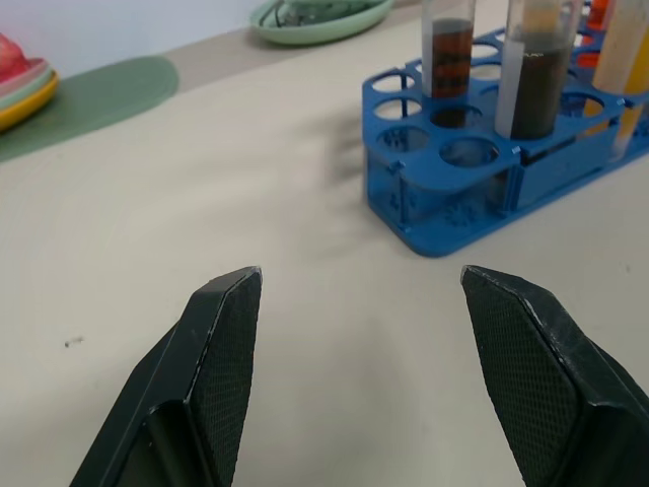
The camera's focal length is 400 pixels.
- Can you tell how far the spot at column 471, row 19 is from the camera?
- 213 mm
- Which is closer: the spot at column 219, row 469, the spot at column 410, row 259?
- the spot at column 219, row 469
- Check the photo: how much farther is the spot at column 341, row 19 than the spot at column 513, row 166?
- 260 mm
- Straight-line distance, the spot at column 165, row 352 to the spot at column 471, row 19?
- 227 mm
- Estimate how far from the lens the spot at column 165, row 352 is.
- 66 mm
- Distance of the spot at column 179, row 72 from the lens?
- 506 mm
